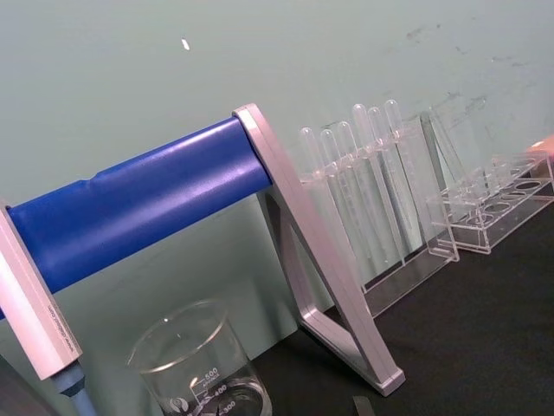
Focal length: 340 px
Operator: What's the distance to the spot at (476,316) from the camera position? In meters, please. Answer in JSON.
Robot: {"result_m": 0.367}
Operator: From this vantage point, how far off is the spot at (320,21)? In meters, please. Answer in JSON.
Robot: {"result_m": 0.493}
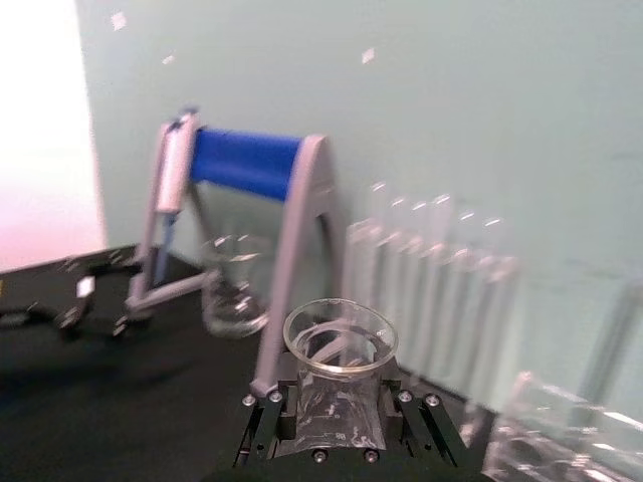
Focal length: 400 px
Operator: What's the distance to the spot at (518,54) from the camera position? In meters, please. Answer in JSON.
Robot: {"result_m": 0.336}
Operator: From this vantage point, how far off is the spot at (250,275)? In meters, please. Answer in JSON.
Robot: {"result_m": 0.558}
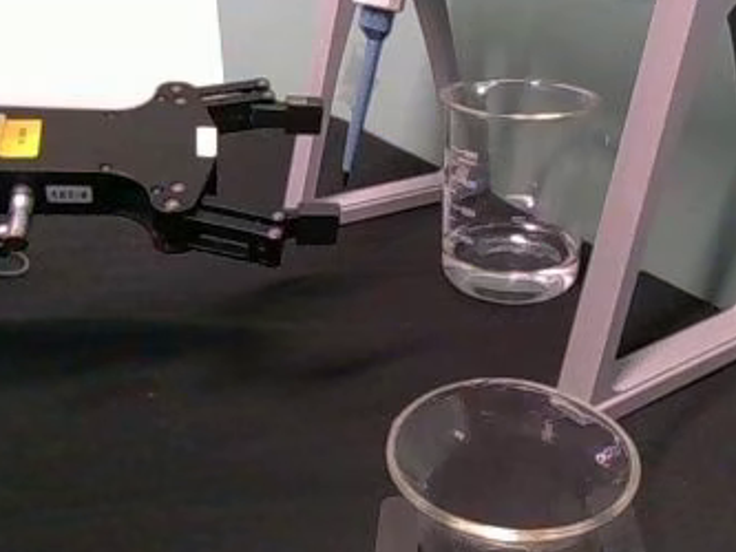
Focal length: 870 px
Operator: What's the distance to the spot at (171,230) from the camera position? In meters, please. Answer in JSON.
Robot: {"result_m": 0.367}
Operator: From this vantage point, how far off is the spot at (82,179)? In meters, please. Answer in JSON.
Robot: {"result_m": 0.367}
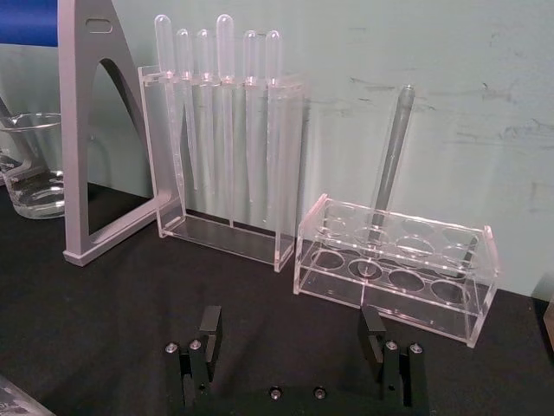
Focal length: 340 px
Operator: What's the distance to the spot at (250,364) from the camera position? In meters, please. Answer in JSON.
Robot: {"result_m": 0.252}
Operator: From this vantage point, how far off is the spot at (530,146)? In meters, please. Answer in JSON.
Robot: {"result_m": 0.275}
